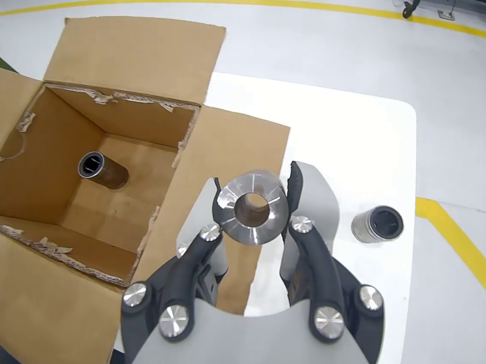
**Judging by the image, how wide do you think the bearing at column 99, row 170 is?
(A) 106 millimeters (B) 228 millimeters (C) 49 millimeters (D) 490 millimeters**
C

